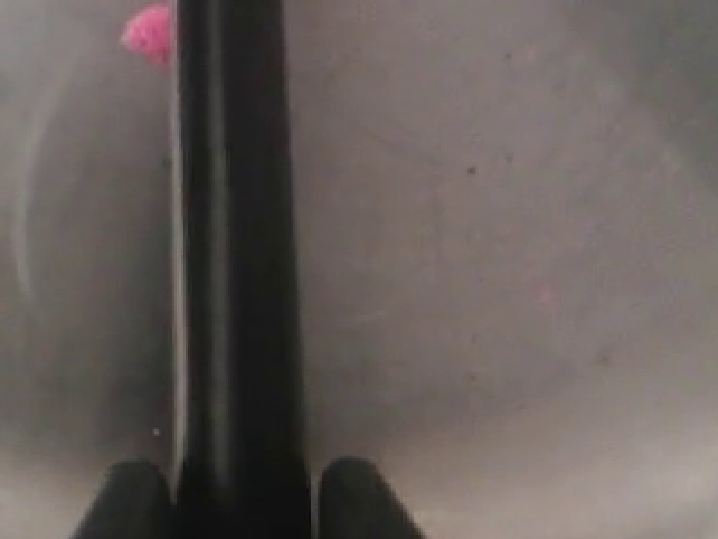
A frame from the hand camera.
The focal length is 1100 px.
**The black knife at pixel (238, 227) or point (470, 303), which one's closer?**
the black knife at pixel (238, 227)

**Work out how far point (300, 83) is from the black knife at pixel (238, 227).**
approximately 2.9 centimetres

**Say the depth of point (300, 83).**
approximately 15.2 centimetres

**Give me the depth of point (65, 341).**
approximately 14.4 centimetres

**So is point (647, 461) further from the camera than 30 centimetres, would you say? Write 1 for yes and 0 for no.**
0

